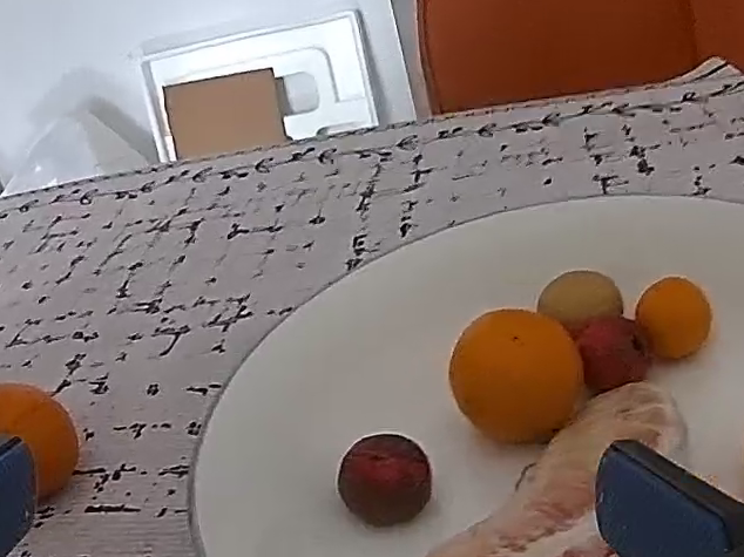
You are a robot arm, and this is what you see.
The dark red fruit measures 1 in across.
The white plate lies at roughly 9 in from the camera.
